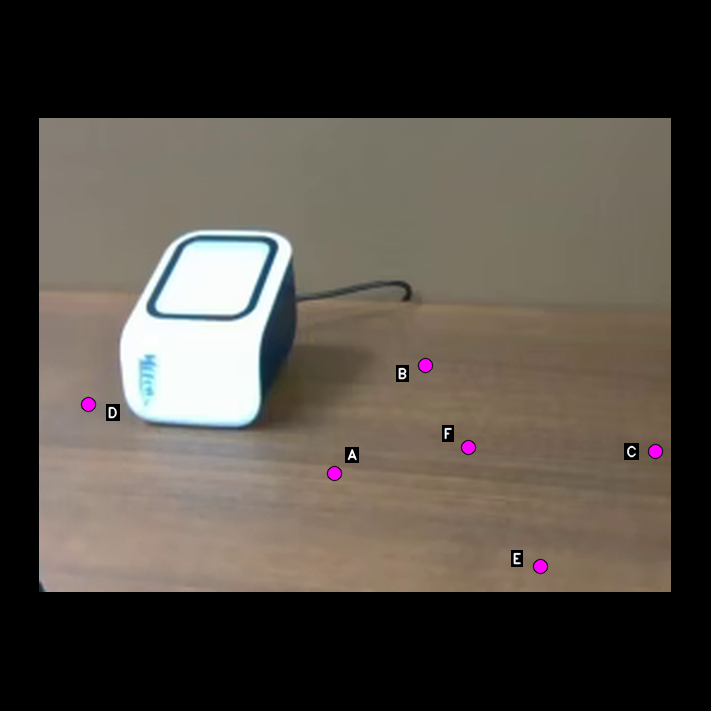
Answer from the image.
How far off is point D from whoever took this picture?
20.9 inches

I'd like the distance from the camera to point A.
17.4 inches

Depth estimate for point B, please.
21.5 inches

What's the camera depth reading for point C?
17.2 inches

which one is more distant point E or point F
Point F

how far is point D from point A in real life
7.5 inches

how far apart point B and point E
8.2 inches

